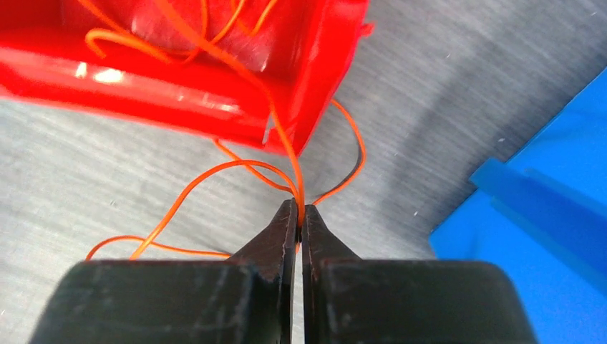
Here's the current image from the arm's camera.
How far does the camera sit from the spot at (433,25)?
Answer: Roughly 138 millimeters.
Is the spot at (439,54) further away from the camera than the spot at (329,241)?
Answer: Yep.
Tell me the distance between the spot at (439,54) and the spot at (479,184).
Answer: Roughly 67 millimeters.
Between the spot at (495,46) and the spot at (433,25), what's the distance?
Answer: Roughly 32 millimeters.
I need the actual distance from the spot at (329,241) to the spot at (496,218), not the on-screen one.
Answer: Roughly 92 millimeters.
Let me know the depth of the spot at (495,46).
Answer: Roughly 142 millimeters.
